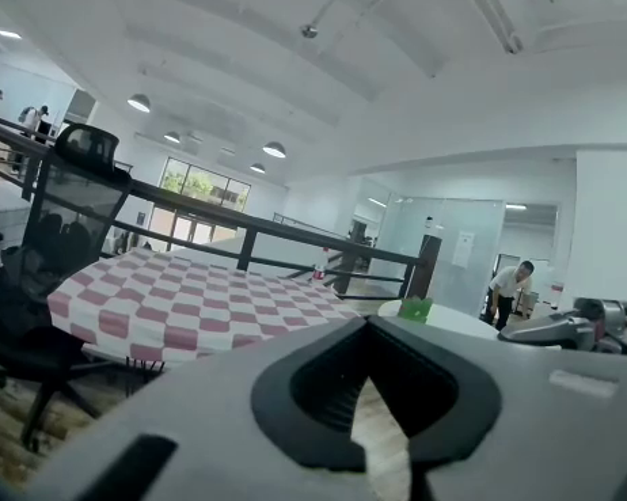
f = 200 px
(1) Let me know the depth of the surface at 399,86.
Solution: About 2.70 metres
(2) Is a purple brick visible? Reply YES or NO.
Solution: NO
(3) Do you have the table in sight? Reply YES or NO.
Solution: YES
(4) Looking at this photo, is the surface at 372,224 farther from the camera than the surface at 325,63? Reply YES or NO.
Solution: YES
